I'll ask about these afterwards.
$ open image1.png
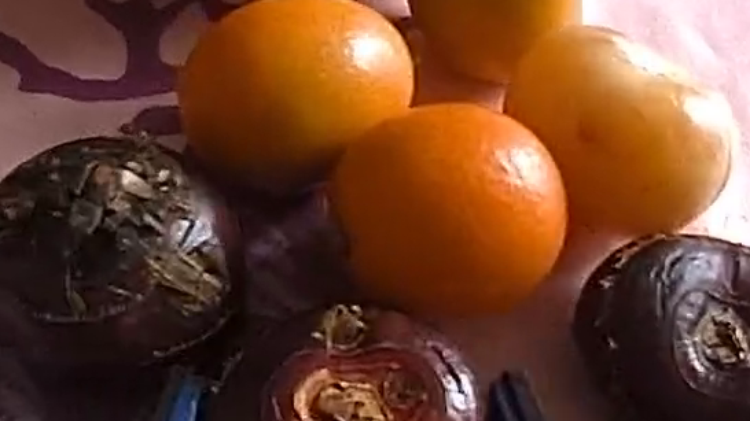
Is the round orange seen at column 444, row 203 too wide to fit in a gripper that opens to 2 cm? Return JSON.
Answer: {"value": true}
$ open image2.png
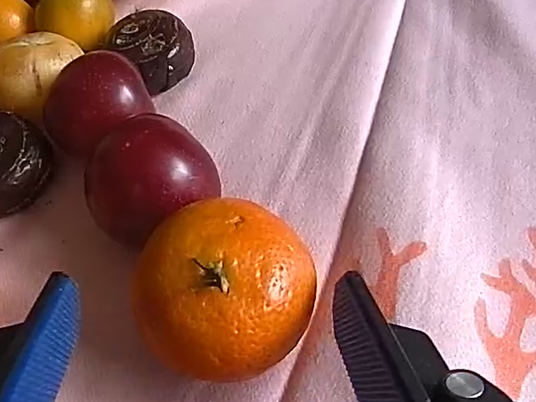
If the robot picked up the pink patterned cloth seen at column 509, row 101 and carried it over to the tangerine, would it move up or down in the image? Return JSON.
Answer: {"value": "down"}
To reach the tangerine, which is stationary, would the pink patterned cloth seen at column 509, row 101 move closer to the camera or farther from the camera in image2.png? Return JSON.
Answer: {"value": "closer"}
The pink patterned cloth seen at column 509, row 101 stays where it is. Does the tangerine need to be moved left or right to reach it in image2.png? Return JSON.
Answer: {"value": "right"}
